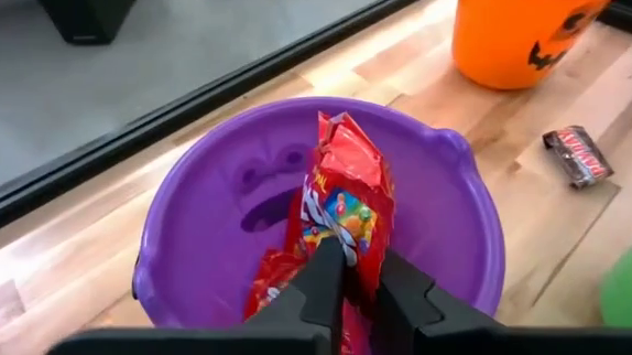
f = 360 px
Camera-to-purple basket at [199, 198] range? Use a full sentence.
The distance from the camera to the purple basket at [199, 198] is 0.200 m.
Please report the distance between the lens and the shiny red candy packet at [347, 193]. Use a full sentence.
The image puts the shiny red candy packet at [347, 193] at a depth of 0.095 m.
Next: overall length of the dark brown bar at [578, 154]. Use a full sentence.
Based on the photo, the length of the dark brown bar at [578, 154] is estimated at 0.062 m.
